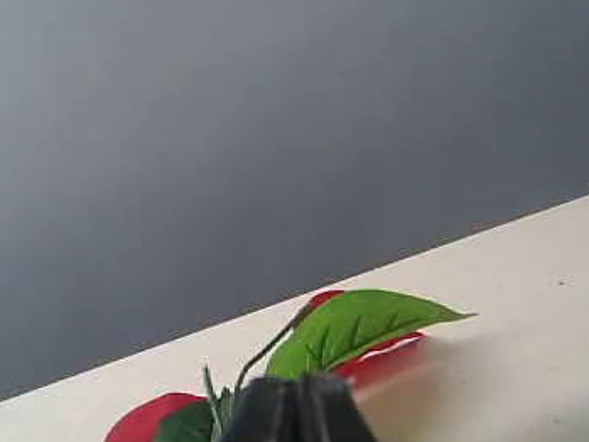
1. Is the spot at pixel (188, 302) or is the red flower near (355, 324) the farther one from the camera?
the spot at pixel (188, 302)
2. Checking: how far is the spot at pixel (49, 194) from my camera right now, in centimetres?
105.3 centimetres
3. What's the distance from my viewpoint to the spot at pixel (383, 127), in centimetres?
100.4 centimetres
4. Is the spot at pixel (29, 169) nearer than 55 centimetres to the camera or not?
no
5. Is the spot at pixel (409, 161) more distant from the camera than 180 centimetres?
no
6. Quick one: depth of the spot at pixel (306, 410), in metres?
0.103 metres
